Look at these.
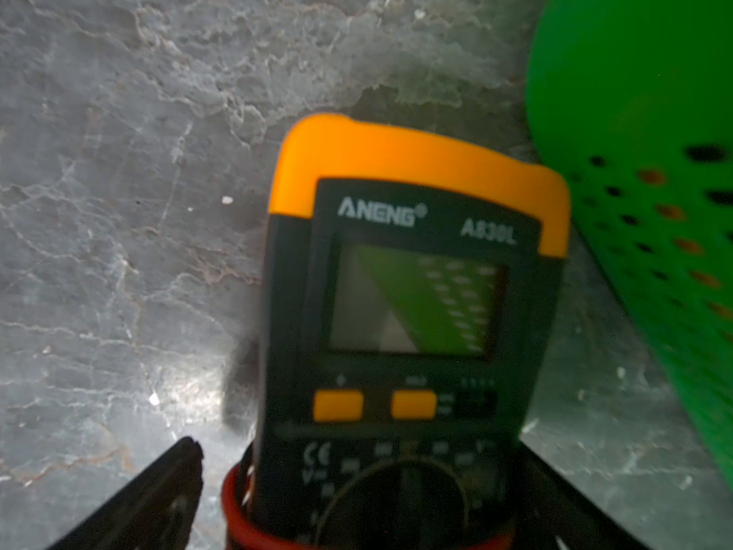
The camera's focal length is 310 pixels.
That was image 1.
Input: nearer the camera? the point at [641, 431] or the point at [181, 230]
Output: The point at [181, 230].
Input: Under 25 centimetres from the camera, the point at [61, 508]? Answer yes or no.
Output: Yes.
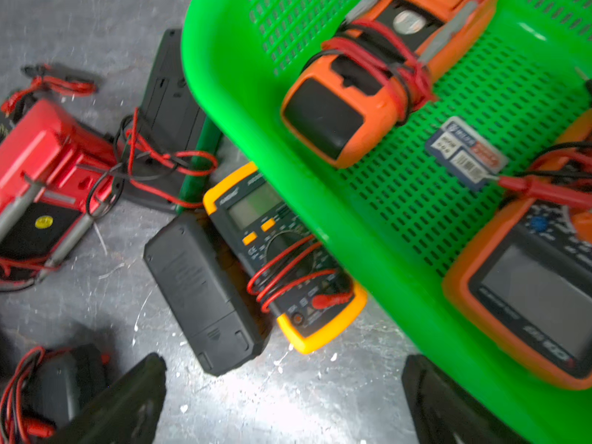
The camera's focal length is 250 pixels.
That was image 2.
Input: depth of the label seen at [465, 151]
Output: 20.6 centimetres.
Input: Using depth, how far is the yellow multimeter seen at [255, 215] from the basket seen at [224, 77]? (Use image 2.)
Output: 9.1 centimetres.
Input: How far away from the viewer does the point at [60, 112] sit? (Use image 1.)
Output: 8.5 centimetres.
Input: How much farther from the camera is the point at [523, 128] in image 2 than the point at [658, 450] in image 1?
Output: 8.3 centimetres.
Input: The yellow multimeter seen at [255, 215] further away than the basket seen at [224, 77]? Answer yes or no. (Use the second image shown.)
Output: Yes.
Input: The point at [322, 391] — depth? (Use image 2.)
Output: 20.6 centimetres.
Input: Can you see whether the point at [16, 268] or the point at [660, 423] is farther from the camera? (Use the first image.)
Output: The point at [660, 423].
